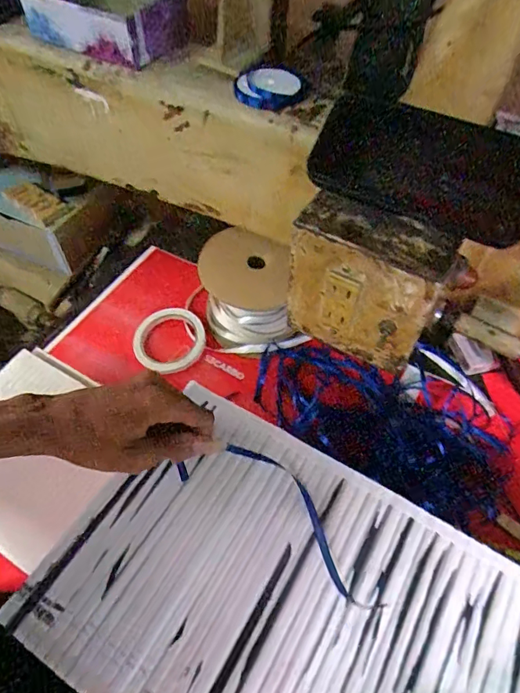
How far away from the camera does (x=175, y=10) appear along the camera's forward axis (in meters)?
0.48

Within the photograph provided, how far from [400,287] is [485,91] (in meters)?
0.15

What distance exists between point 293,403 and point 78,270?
0.63m

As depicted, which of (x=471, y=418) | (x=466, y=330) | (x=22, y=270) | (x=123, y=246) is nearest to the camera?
(x=466, y=330)

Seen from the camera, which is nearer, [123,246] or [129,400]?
[129,400]

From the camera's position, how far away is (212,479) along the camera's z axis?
384mm

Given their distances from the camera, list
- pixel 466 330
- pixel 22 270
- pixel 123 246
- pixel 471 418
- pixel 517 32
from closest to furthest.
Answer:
pixel 517 32 < pixel 466 330 < pixel 471 418 < pixel 123 246 < pixel 22 270

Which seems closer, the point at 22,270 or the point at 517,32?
the point at 517,32

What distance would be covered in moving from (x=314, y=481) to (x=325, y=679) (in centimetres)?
13.3

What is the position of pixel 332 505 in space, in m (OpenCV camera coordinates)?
(0.059, 0.129, 0.374)

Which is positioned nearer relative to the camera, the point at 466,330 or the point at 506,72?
the point at 506,72

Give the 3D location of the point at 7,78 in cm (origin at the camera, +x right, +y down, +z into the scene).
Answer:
(-29.1, -30.9, 53.1)

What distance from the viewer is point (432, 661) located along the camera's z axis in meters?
0.31

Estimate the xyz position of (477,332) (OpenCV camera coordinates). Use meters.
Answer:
(0.194, -0.013, 0.412)

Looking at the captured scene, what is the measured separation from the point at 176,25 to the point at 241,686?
608mm

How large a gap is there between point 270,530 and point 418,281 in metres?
0.22

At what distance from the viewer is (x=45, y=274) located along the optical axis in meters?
1.02

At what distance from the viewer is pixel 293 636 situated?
322mm

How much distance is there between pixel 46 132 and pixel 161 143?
204 millimetres

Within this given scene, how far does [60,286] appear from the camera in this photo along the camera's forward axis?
1.04 m

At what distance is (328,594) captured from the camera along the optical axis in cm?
33.7

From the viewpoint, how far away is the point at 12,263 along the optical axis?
1.02 meters

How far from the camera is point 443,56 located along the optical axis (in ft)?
1.10
